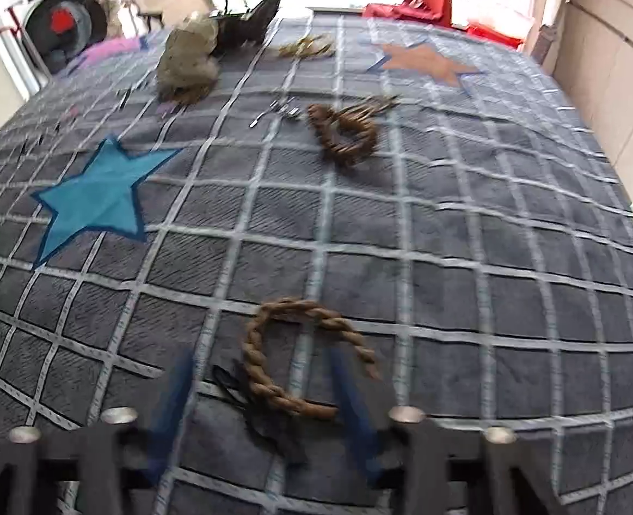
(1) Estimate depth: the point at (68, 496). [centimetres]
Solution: 9 centimetres
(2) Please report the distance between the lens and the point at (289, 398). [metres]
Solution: 0.12 metres
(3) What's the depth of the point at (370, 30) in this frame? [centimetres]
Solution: 36 centimetres
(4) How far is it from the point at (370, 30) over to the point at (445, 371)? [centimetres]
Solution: 41 centimetres
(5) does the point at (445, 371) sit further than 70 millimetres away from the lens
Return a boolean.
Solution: True
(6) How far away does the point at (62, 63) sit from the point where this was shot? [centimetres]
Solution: 114 centimetres
